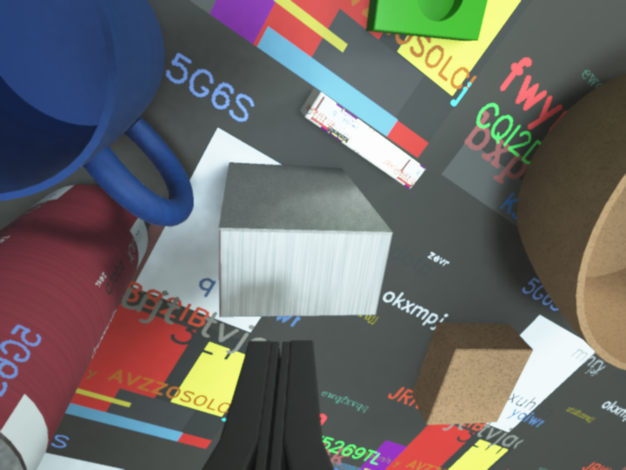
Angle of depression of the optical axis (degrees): 63°
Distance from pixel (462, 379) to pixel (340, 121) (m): 0.188 meters
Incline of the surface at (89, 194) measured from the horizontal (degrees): 90°
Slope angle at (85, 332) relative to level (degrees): 90°
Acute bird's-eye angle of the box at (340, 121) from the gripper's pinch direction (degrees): 35°
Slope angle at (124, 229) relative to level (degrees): 90°
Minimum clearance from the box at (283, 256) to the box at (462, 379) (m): 0.107 meters
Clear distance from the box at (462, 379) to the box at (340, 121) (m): 0.113 meters
